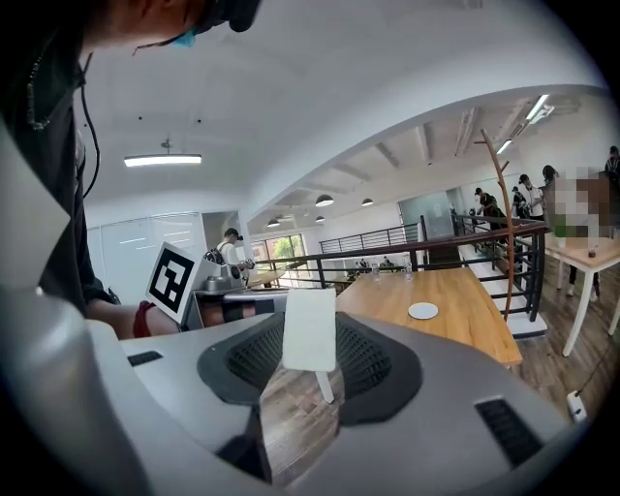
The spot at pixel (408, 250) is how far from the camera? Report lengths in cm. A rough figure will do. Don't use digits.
One hundred twenty-one centimetres
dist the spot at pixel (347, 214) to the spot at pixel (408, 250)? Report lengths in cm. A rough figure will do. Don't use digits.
Six hundred twelve centimetres
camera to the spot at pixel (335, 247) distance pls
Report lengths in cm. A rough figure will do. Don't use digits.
Seven hundred fifty-eight centimetres
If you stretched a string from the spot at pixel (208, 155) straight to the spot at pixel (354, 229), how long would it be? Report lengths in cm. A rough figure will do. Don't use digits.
Six hundred eighteen centimetres
